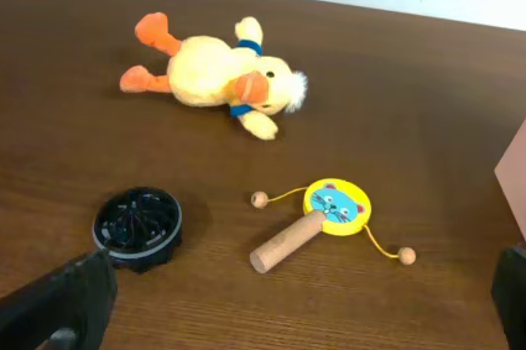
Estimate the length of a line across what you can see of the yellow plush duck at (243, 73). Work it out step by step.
Physical size: about 15.3 cm
Edges: (137, 37), (304, 94)
Apparent size = sqrt((304 - 137)^2 + (94 - 37)^2) = 176 px
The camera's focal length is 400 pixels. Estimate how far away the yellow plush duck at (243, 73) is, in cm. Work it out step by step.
Depth = focal length * physical size / apparent size = 400 * 15.3 / 176 = 34.8 cm
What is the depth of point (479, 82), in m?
0.47
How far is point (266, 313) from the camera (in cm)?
23.3
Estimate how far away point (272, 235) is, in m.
0.28
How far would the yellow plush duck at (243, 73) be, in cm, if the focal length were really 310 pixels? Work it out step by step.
Depth = focal length * physical size / apparent size = 310 * 15.3 / 176 = 26.9 cm
